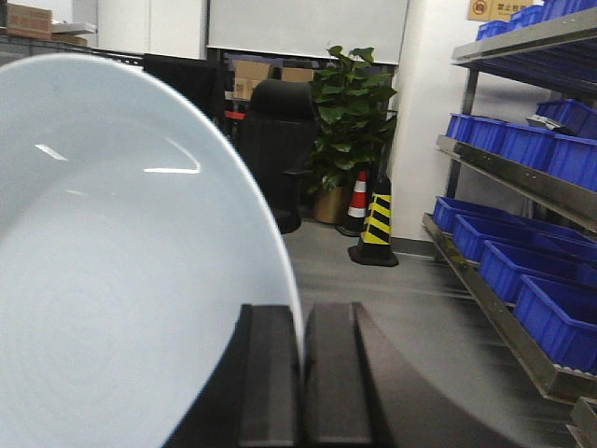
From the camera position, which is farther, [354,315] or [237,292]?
[237,292]

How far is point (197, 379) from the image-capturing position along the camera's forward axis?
6.12 inches

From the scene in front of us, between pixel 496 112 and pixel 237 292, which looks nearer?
pixel 237 292

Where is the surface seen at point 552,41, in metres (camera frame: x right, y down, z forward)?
(0.947, -0.619, 1.726)

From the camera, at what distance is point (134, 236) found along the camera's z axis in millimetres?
179

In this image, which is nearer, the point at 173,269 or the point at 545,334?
the point at 173,269

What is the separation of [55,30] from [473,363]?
2.75 metres

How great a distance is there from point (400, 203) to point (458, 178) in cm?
41.3

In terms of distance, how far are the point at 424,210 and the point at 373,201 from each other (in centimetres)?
39.3

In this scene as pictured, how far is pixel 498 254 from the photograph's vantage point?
2.00m

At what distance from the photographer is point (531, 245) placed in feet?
7.94

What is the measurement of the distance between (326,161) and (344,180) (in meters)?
0.21

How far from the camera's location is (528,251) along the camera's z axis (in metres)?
2.09

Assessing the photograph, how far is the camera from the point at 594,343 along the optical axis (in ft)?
4.67

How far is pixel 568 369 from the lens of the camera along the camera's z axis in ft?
4.74

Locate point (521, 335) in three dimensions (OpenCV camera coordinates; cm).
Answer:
(79.8, 45.3, 165.2)

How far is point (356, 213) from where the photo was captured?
3.53m
